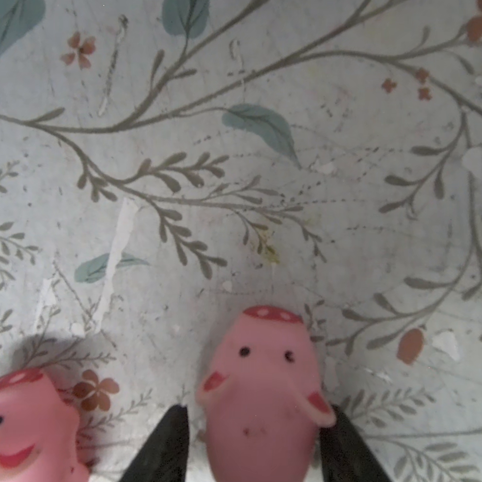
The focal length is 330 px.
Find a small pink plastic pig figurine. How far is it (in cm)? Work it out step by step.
Location: (267, 409)
Endpoints: (206, 434), (322, 397)
Size in the image = sqrt((322 - 206)**2 + (434 - 397)**2) = 122 px
Actual size ~ 3.1 cm
Distance = focal length * actual size / size in the image = 330 * 3.1 / 122 = 8.4 cm
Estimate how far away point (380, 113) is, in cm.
9.8
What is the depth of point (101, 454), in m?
0.108
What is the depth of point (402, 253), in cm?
10.0
